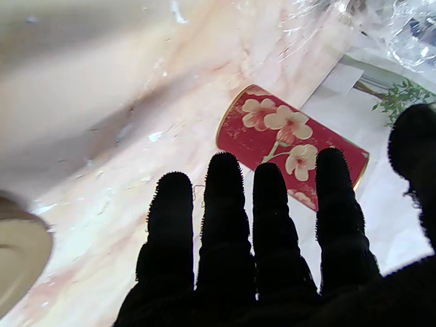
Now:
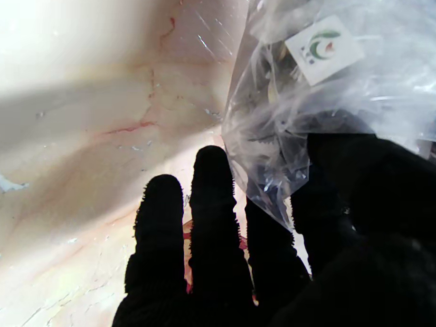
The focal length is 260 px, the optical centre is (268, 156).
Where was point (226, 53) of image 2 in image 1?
out of view
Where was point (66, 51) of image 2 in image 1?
out of view
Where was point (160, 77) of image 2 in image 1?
out of view
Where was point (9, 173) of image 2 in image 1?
[183, 12]
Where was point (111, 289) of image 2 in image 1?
[202, 128]
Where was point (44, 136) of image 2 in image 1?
out of view
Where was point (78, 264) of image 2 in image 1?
[193, 101]
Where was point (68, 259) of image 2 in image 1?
[190, 94]
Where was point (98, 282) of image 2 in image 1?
[198, 119]
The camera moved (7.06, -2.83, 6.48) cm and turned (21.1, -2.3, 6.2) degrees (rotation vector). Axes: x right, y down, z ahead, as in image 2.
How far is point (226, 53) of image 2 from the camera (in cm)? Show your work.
Match in image 1: out of view, so can't triangulate
Depth by eye: about 24.0 cm
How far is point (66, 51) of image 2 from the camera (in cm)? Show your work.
Match in image 1: out of view, so can't triangulate
Depth by eye: about 12.8 cm
